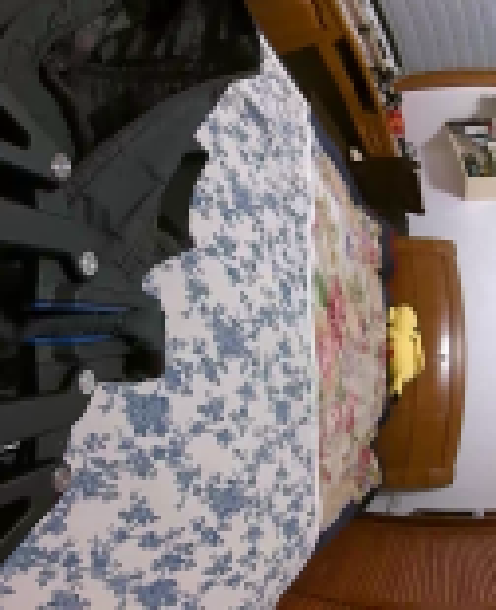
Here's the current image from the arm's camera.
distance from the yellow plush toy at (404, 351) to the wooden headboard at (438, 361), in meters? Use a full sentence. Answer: Between the yellow plush toy at (404, 351) and the wooden headboard at (438, 361), the distance is 0.27 m.
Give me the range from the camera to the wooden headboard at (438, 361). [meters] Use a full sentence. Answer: The wooden headboard at (438, 361) is at a depth of 1.49 m.
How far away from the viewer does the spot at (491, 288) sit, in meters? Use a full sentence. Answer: The spot at (491, 288) has a depth from the camera of 1.45 m.
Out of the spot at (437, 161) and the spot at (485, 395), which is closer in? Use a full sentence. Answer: In the comparison between the spot at (437, 161) and the spot at (485, 395), the closer to the camera is the spot at (485, 395).
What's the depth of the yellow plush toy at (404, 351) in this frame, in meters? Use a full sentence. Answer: The camera sees the yellow plush toy at (404, 351) at a depth of 1.44 m.
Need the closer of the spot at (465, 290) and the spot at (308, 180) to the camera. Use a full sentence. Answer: Between the spot at (465, 290) and the spot at (308, 180), the lens is nearest to the spot at (308, 180).
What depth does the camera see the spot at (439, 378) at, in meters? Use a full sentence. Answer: Along the camera's viewing axis, the spot at (439, 378) is 1.47 m out.
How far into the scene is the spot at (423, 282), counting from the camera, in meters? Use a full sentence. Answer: From the lens, the spot at (423, 282) is about 1.61 m away.
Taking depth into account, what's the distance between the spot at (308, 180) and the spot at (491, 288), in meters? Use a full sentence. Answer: The distance separating the spot at (308, 180) and the spot at (491, 288) is roughly 1.49 m.
